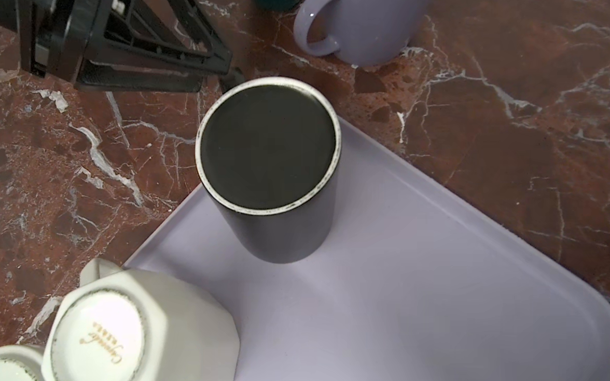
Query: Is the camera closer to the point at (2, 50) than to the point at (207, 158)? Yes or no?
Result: no
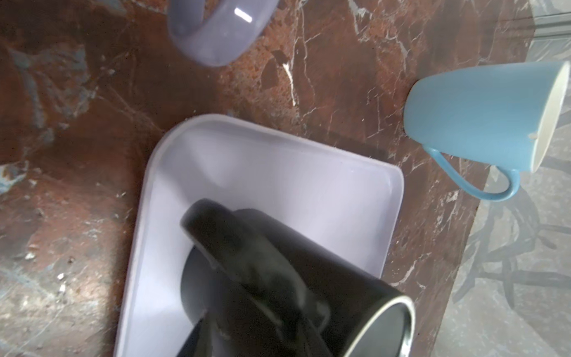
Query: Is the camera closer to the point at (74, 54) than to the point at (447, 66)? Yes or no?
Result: yes
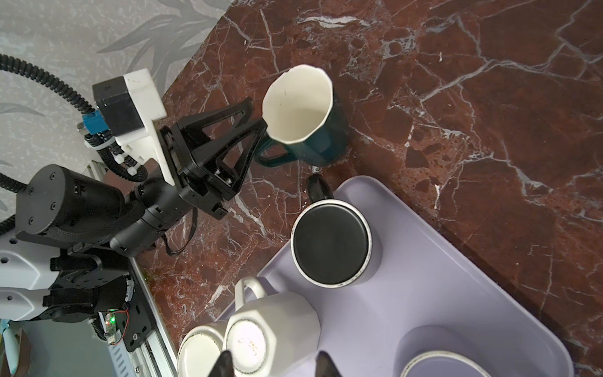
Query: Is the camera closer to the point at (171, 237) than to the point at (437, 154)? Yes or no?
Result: no
